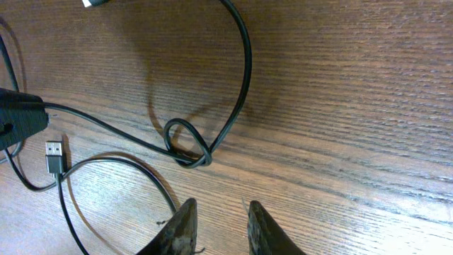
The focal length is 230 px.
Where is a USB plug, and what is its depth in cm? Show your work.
Pixel: (55, 160)
Edge pixels: (55, 142), (55, 173)
Size in pixels = 173 - 142 = 31 px
True size ≈ 2.9 cm
Distance = focal length × true size / size in pixels = 230 × 2.9 / 31 = 21.5 cm
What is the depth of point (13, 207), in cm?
27.0
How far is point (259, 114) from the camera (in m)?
0.128
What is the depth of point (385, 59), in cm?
10.1
